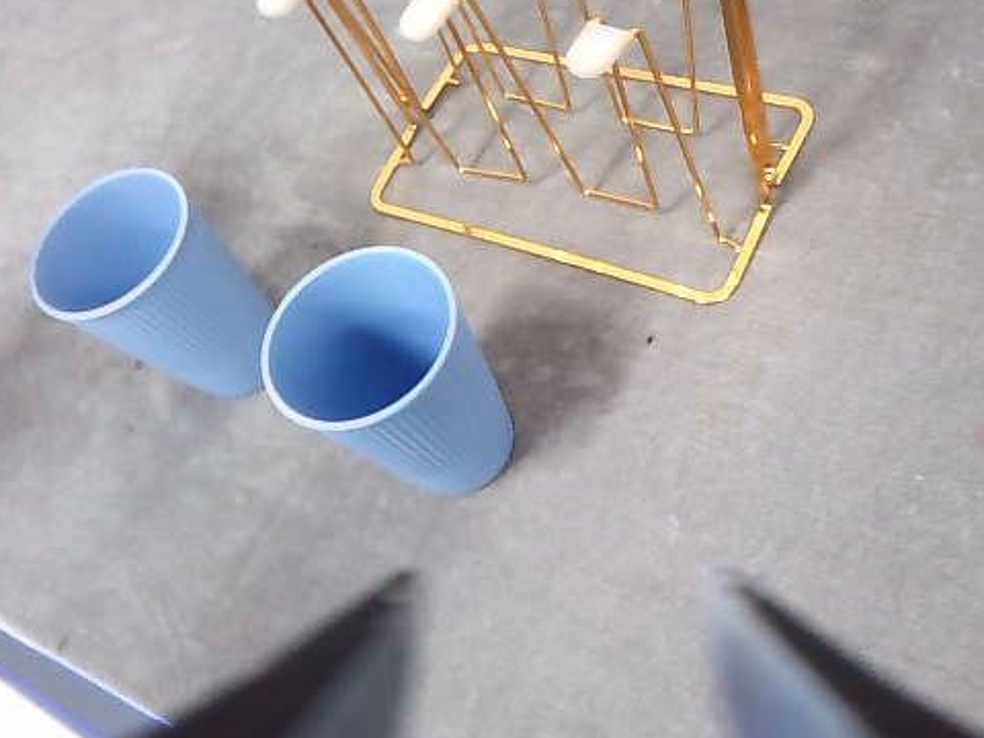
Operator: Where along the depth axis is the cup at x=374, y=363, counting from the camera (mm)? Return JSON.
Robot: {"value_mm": 419}
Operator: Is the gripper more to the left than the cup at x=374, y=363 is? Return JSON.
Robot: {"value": false}
